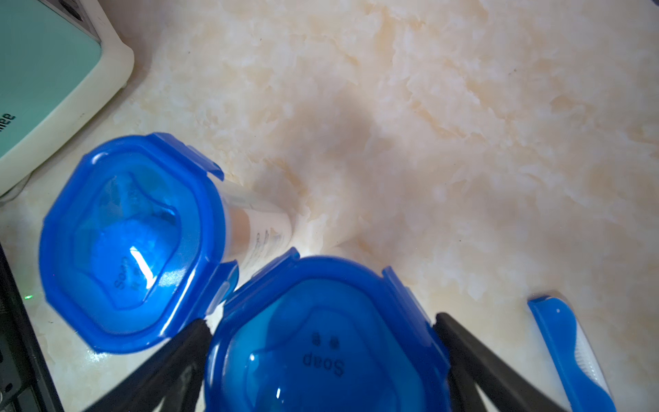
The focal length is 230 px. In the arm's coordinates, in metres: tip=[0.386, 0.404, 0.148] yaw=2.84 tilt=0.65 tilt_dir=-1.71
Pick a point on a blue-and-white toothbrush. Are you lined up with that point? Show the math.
Blue-and-white toothbrush: at (570, 356)
Where the gripper would land if lowered straight down: (322, 329)
Gap right in the picture ≈ 0.187 m
Gap up in the picture ≈ -0.051 m
Picture right, in the arm's axes = (cos(yaw), sin(yaw)) = (cos(2.84), sin(2.84)) = (-0.955, 0.297)
Picture up, in the arm's axes = (-sin(yaw), cos(yaw)) = (-0.297, -0.955)
Move = gap right × picture right + gap up × picture up = 0.187 × (-0.955, 0.297) + (-0.051) × (-0.297, -0.955) = (-0.163, 0.104) m
New position = tip + move = (0.386, 0.404) + (-0.163, 0.104) = (0.223, 0.508) m
Length of the move = √((-0.163)² + 0.104²) = 0.193 m
Lined up (within 0.02 m)? 0.193 ≥ 0.02, so no
